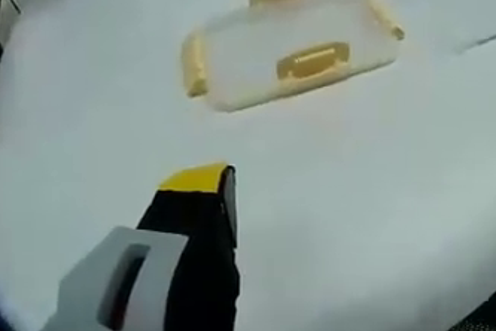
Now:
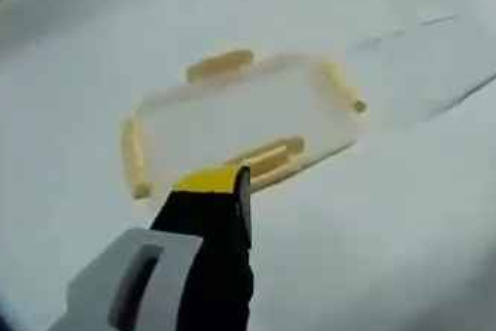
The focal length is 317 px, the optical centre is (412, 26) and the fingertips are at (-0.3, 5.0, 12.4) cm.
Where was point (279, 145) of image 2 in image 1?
[328, 47]
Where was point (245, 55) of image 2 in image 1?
out of view
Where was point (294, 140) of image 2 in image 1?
[342, 45]
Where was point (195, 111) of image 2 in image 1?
[253, 28]
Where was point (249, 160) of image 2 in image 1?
[299, 58]
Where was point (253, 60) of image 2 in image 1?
out of view
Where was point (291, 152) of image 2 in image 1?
[337, 58]
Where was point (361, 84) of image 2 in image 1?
[400, 19]
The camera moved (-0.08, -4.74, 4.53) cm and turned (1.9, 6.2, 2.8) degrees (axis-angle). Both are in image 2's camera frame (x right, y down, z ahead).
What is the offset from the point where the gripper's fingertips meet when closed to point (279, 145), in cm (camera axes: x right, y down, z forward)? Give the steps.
Same point in image 1: (328, 47)
Lens distortion: too large to triangulate
Depth ≈ 17.6 cm
Right of the camera ≈ -8.4 cm
Down from the camera ≈ 7.5 cm
From the fingertips = (right, down, depth) - fingertips = (-8.4, 7.5, 17.6) - (-0.3, 5.0, 12.4) = (-8.1, 2.5, 5.2) cm
Would closing now pinch that exact spot? no
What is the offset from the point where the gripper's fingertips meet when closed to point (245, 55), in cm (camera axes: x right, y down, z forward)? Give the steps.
Same point in image 1: out of view, so can't triangulate
Depth ≈ 23.5 cm
Right of the camera ≈ -13.9 cm
Down from the camera ≈ 2.4 cm
From the fingertips = (right, down, depth) - fingertips = (-13.9, 2.4, 23.5) - (-0.3, 5.0, 12.4) = (-13.6, -2.6, 11.1) cm
Would closing now pinch that exact spot? no
